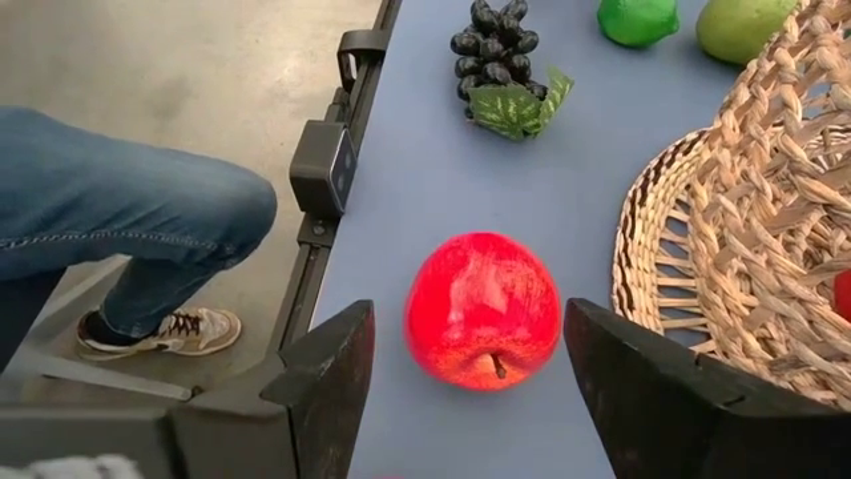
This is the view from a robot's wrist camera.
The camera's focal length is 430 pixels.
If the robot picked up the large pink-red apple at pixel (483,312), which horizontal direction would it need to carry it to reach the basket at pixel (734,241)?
right
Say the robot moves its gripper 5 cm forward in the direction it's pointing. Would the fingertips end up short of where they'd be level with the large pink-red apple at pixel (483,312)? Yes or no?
yes
